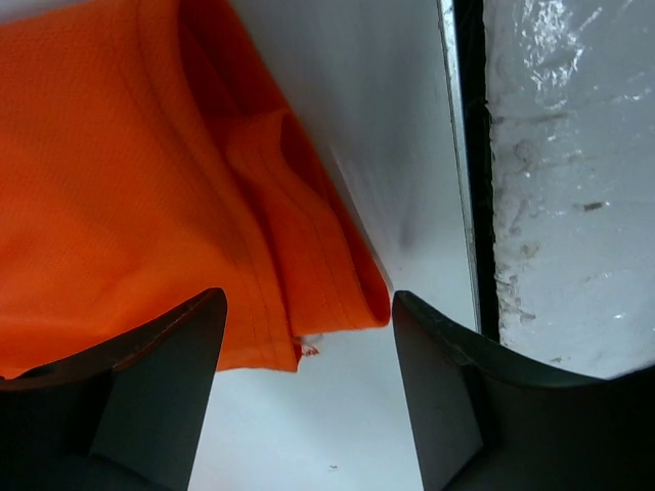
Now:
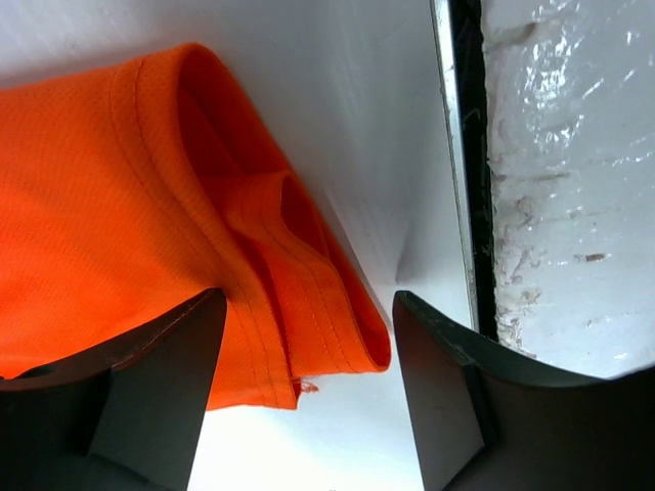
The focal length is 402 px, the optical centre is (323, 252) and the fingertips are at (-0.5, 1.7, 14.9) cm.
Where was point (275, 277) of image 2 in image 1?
[276, 225]
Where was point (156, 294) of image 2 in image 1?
[157, 246]
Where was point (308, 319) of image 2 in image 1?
[308, 271]
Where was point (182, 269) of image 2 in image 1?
[183, 217]
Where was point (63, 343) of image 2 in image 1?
[67, 302]
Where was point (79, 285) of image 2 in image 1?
[82, 239]
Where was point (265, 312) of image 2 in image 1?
[266, 265]
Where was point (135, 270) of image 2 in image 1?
[137, 220]
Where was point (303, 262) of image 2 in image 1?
[303, 208]
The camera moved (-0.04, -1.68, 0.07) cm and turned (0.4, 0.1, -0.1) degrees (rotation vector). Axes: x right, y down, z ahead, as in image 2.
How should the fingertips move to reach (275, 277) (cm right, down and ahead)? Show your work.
In image 1: (276, 225)
Lens distortion: small
Without the rotation = (276, 225) rotated by (-0.4, -0.1, 0.1) degrees = (275, 228)
Shift in y = 228 - 277 = -49 px
Pixels from centre = 228 - 252 = -24 px
Depth = (focal length * move down - pixels from centre * move ahead) / shift = (402 * (-1.68) - (-24) * 0.07) / (-49) = (-675.36 - (-1.68)) / (-49) = -673.68 / (-49) = 13.7 cm
Right of the camera = (x - centre x) * depth / focal length = (275 - 323) * 13.7 / 402 = -1.6 cm
Down from the camera = (y - centre y) * depth / focal length = (277 - 252) * 13.7 / 402 = 0.9 cm
From the fingertips = (right, down, depth) - fingertips = (-1.6, 0.9, 13.7) - (-0.5, 1.7, 14.9) = (-1.1, -0.8, -1.2) cm
Is that point where the fingertips would close? maybe
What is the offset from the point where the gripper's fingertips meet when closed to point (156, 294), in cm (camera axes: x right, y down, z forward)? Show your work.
In image 1: (157, 246)
Lens distortion: small
Without the rotation = (157, 246) rotated by (-0.4, -0.1, 0.1) degrees = (156, 249)
Shift in y = 249 - 294 = -45 px
Pixels from centre = 249 - 252 = -3 px
Depth = (focal length * move down - pixels from centre * move ahead) / shift = (402 * (-1.68) - (-3) * 0.07) / (-45) = (-675.36 - (-0.21)) / (-45) = -675.15 / (-45) = 15.0 cm
Right of the camera = (x - centre x) * depth / focal length = (156 - 323) * 15.0 / 402 = -6.2 cm
Down from the camera = (y - centre y) * depth / focal length = (294 - 252) * 15.0 / 402 = 1.6 cm
From the fingertips = (right, down, depth) - fingertips = (-6.2, 1.6, 15.0) - (-0.5, 1.7, 14.9) = (-5.7, -0.1, 0.1) cm
Is that point where the fingertips would close? no
